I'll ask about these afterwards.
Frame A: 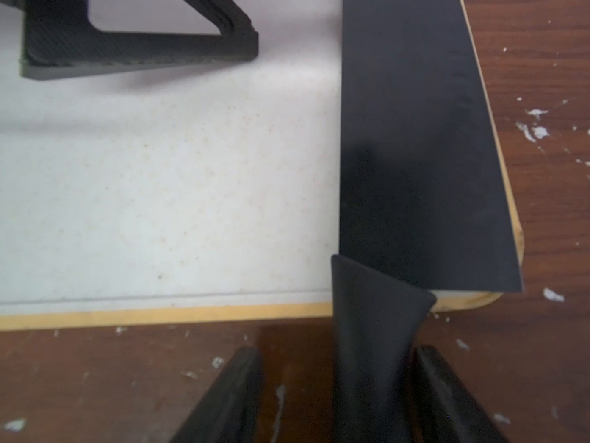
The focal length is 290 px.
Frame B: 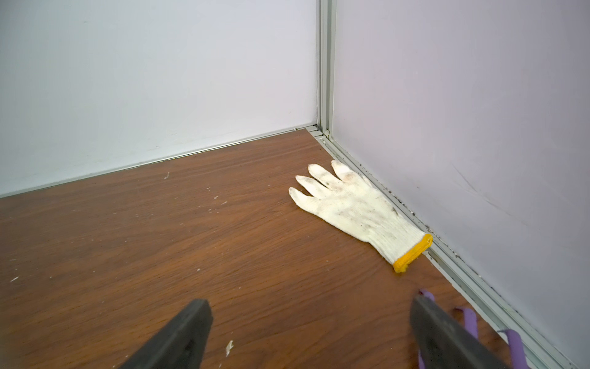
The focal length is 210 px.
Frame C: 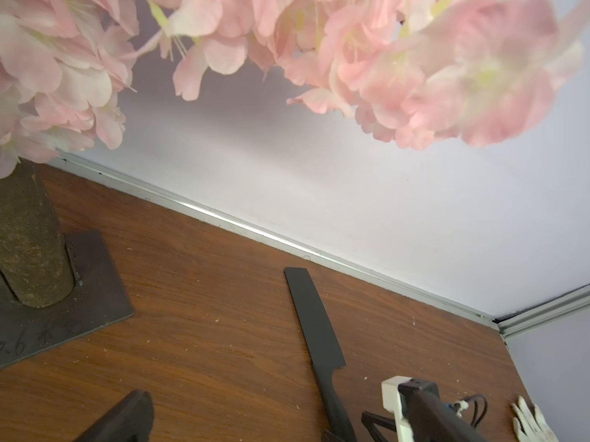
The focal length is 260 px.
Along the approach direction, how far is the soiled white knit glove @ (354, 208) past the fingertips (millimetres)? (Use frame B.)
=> It's 205 mm.
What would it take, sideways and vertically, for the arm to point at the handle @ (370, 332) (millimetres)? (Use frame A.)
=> Move 16 mm to the right and 4 mm up.
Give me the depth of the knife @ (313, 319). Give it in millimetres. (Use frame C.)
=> Its depth is about 441 mm.
